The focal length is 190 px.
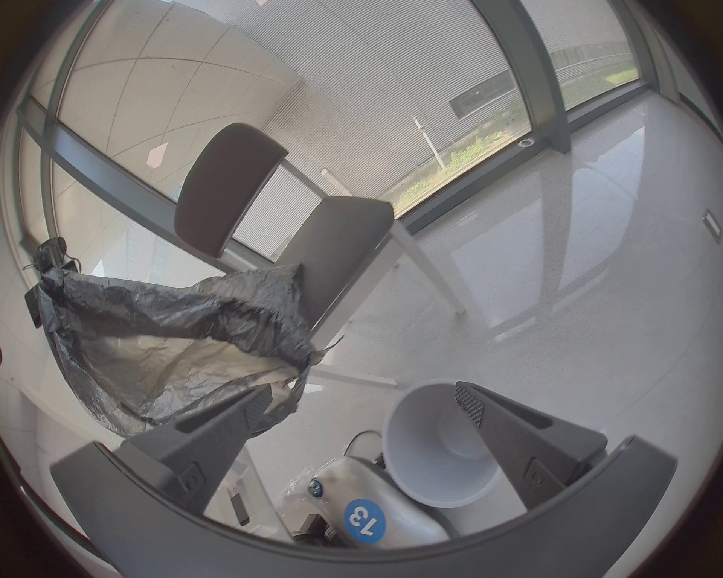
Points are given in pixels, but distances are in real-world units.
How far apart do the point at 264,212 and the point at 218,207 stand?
361 millimetres

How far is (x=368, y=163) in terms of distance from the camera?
0.694 metres

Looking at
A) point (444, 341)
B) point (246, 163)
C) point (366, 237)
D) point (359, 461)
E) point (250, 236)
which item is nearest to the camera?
point (366, 237)

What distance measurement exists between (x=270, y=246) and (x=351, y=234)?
763 mm

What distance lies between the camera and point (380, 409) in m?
0.590

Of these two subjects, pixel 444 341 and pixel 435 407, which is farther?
pixel 444 341

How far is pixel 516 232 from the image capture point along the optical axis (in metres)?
0.527

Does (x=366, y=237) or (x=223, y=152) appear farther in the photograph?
(x=223, y=152)

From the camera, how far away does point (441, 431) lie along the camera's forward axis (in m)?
0.434

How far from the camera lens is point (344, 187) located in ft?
2.518

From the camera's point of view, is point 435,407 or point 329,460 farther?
point 329,460

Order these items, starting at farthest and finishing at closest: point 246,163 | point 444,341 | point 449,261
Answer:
point 449,261 > point 444,341 > point 246,163

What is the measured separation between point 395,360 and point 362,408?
0.217m

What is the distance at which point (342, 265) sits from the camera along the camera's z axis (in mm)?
303

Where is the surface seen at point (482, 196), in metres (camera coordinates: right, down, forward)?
(0.502, -0.386, 0.676)

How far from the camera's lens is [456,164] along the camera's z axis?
69.5 centimetres

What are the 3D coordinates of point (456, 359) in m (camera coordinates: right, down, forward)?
(0.278, 0.204, 0.514)

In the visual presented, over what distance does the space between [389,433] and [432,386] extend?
0.133 m

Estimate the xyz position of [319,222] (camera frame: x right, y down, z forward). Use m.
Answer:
(-0.103, -0.165, 0.456)

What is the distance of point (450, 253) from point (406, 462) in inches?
26.02

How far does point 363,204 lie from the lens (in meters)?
0.338

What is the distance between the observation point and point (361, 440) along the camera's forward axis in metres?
0.570

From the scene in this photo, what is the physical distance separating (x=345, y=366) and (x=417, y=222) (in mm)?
695
